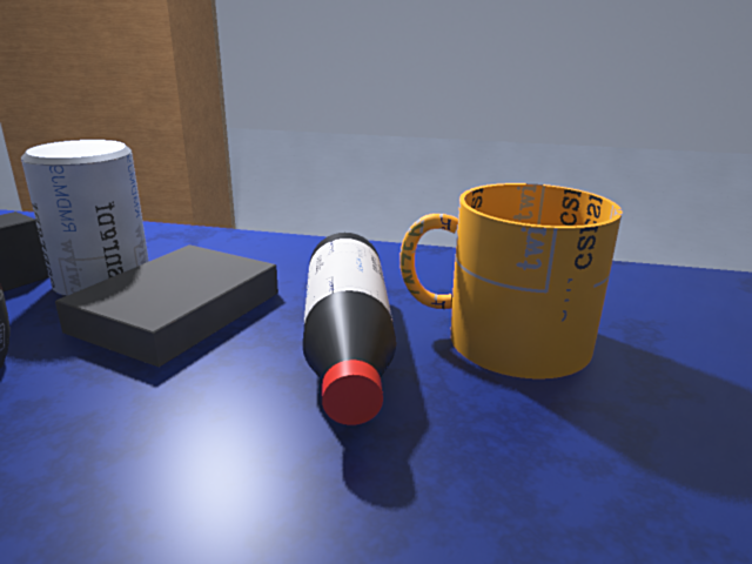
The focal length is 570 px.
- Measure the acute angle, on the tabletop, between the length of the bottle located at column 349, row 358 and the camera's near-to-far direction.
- 4°
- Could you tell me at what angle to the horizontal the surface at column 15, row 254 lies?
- 90°
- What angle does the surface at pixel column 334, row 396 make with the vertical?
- 0°
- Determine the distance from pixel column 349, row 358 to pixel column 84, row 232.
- 24.6 cm
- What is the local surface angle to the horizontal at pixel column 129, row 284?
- 0°
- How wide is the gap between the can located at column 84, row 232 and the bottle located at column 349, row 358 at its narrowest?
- 13.8 cm
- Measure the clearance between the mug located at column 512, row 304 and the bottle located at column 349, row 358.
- 1.3 cm
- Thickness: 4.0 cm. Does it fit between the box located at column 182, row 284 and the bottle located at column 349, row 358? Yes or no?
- no
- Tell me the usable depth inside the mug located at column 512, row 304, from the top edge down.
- 9.5 cm
